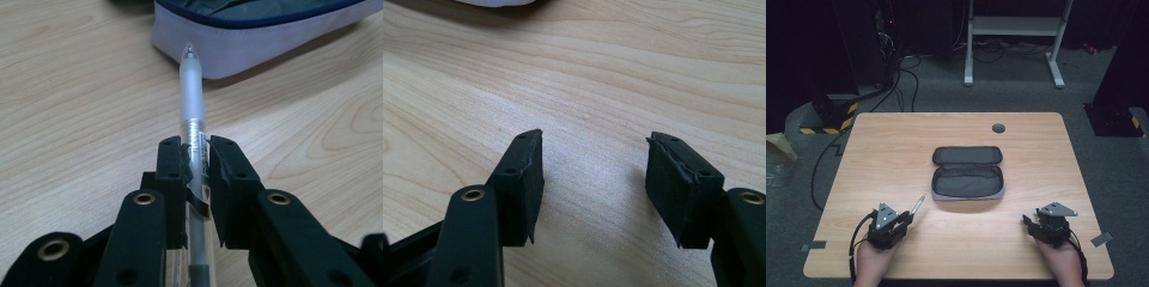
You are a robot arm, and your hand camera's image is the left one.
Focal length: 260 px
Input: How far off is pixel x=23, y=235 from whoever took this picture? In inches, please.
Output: The depth is 4.8 inches.
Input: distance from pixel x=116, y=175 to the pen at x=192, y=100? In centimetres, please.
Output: They're about 6.1 centimetres apart.
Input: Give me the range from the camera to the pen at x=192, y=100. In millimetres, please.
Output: That's 139 millimetres.
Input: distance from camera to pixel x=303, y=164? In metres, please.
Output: It's 0.167 metres away.
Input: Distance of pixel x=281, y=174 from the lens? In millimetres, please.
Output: Its depth is about 161 millimetres.
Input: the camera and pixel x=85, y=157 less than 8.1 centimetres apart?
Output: no
